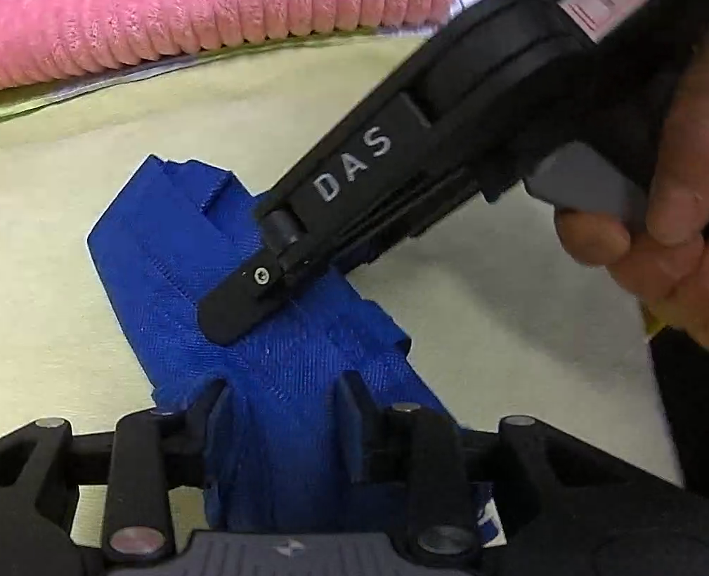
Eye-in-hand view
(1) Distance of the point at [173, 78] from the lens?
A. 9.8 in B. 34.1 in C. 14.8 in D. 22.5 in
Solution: C
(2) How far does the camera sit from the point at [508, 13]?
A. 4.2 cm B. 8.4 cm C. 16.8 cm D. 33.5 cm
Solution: B
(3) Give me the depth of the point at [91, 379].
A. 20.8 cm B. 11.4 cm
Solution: A
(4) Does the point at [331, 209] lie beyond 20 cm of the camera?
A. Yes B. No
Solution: B
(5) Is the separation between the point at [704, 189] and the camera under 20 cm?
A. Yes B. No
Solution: A
